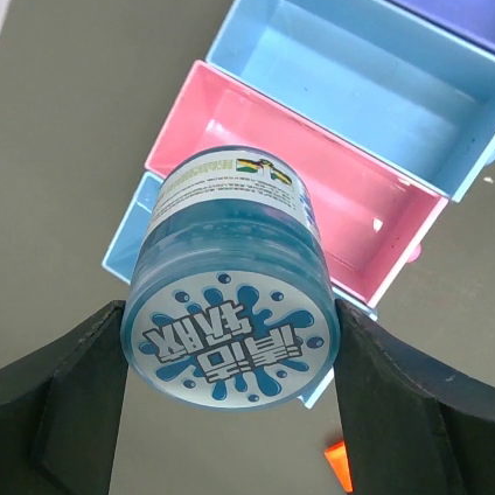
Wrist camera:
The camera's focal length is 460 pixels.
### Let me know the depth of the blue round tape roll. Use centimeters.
Approximately 12.1 cm.

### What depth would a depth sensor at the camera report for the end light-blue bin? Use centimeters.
Approximately 31.1 cm.

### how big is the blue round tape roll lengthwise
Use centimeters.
Approximately 8.8 cm.

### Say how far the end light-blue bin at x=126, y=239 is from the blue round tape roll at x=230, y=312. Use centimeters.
Approximately 20.4 cm.

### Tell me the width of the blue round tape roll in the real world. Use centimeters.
Approximately 5.6 cm.

